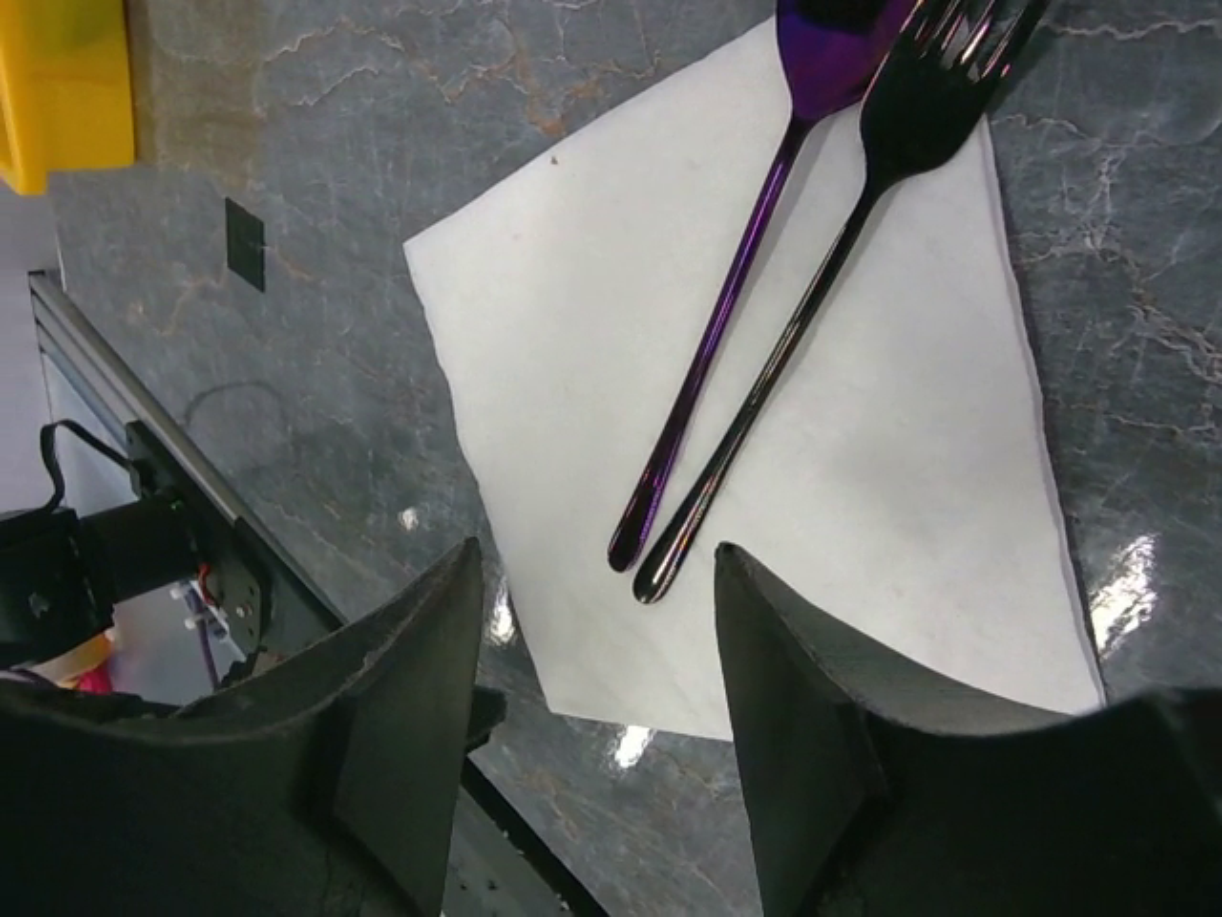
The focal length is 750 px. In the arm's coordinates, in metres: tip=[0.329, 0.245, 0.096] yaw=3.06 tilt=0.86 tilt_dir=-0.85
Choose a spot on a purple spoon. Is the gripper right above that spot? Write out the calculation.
Purple spoon: at (833, 42)
Spot straight below the gripper: (785, 464)
Error right in the picture ≈ 0.012 m
Error up in the picture ≈ 0.101 m
Picture right, in the arm's axes = (cos(yaw), sin(yaw)) = (cos(3.06), sin(3.06)) = (-0.997, 0.082)
Picture up, in the arm's axes = (-sin(yaw), cos(yaw)) = (-0.082, -0.997)
Move = error right × picture right + error up × picture up = 0.012 × (-0.997, 0.082) + 0.101 × (-0.082, -0.997) = (-0.020, -0.100) m
Target = tip + move = (0.329, 0.245) + (-0.020, -0.100) = (0.309, 0.145) m
Length of the move = √((-0.020)² + (-0.100)²) = 0.102 m
Lined up (within 0.02 m)? 0.102 ≥ 0.02, so no
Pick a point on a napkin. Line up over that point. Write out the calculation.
Napkin: at (892, 491)
Spot straight below the gripper: (785, 464)
Error right in the picture ≈ 0.030 m
Error up in the picture ≈ -0.002 m
Picture right, in the arm's axes = (cos(yaw), sin(yaw)) = (cos(3.06), sin(3.06)) = (-0.997, 0.082)
Picture up, in the arm's axes = (-sin(yaw), cos(yaw)) = (-0.082, -0.997)
Move = error right × picture right + error up × picture up = 0.030 × (-0.997, 0.082) + (-0.002) × (-0.082, -0.997) = (-0.030, 0.004) m
Target = tip + move = (0.329, 0.245) + (-0.030, 0.004) = (0.299, 0.249) m
Length of the move = √((-0.030)² + 0.004²) = 0.030 m
Already lined up (within 0.02 m)? 0.030 ≥ 0.02, so no
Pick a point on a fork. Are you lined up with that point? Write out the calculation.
Fork: at (936, 85)
Spot straight below the gripper: (785, 464)
Error right in the picture ≈ 0.032 m
Error up in the picture ≈ 0.092 m
Picture right, in the arm's axes = (cos(yaw), sin(yaw)) = (cos(3.06), sin(3.06)) = (-0.997, 0.082)
Picture up, in the arm's axes = (-sin(yaw), cos(yaw)) = (-0.082, -0.997)
Move = error right × picture right + error up × picture up = 0.032 × (-0.997, 0.082) + 0.092 × (-0.082, -0.997) = (-0.039, -0.089) m
Target = tip + move = (0.329, 0.245) + (-0.039, -0.089) = (0.290, 0.156) m
Length of the move = √((-0.039)² + (-0.089)²) = 0.097 m
Lined up (within 0.02 m)? 0.097 ≥ 0.02, so no
